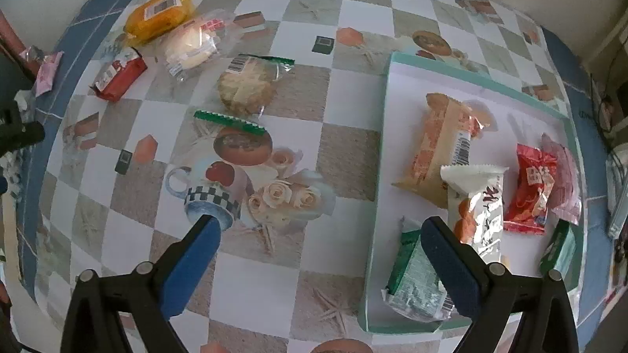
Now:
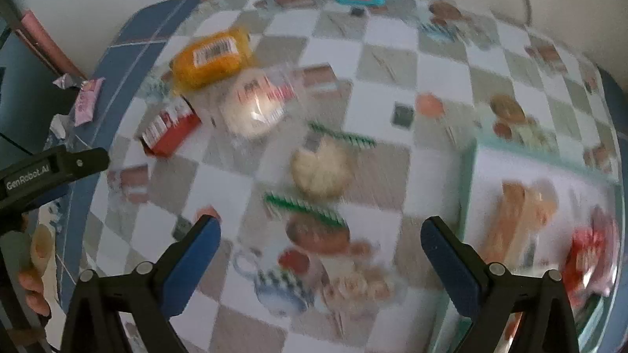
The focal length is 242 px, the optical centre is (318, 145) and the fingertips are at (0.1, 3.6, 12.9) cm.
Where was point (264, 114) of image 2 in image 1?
[198, 44]
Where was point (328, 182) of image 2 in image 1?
[249, 93]
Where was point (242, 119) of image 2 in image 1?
[179, 50]
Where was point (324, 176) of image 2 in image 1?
[246, 88]
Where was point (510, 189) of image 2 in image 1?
[433, 98]
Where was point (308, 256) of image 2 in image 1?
[234, 167]
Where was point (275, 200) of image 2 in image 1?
[203, 114]
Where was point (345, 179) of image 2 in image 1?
[266, 91]
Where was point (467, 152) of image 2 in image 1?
[385, 69]
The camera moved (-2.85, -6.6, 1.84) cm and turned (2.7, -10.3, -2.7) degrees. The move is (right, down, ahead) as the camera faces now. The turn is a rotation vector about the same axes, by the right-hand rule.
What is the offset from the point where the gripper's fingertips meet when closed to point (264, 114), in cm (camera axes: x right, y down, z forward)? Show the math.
Same point in image 1: (198, 44)
Lens distortion: too large to triangulate
Depth ≈ 20.0 cm
Right of the camera = (x - centre x) * depth / focal length = (264 - 318) * 20.0 / 242 = -4.5 cm
Down from the camera = (y - centre y) * depth / focal length = (114 - 145) * 20.0 / 242 = -2.6 cm
From the fingertips = (right, down, depth) - fingertips = (-4.5, -2.6, 20.0) - (0.1, 3.6, 12.9) = (-4.6, -6.2, 7.1) cm
Between the fingers? no
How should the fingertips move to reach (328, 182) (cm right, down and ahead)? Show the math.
Same point in image 1: (249, 93)
Lens distortion: small
With the camera's turn undone = (249, 93) rotated by (-2.7, 10.3, 2.7) degrees = (297, 104)
Parallax in y = 104 - 182 = -78 px
Pixels from centre = 104 - 145 = -41 px
Depth = (focal length * move down - pixels from centre * move ahead) / parallax = (242 * (-6.6) - (-41) * 1.84) / (-78) = (-1597.2 - (-75.44)) / (-78) = -1521.76 / (-78) = 19.5 cm
Right of the camera = (x - centre x) * depth / focal length = (328 - 318) * 19.5 / 242 = 0.8 cm
Down from the camera = (y - centre y) * depth / focal length = (182 - 145) * 19.5 / 242 = 3.0 cm
From the fingertips = (right, down, depth) - fingertips = (0.8, 3.0, 19.5) - (0.1, 3.6, 12.9) = (0.7, -0.6, 6.6) cm
Between the fingers? no
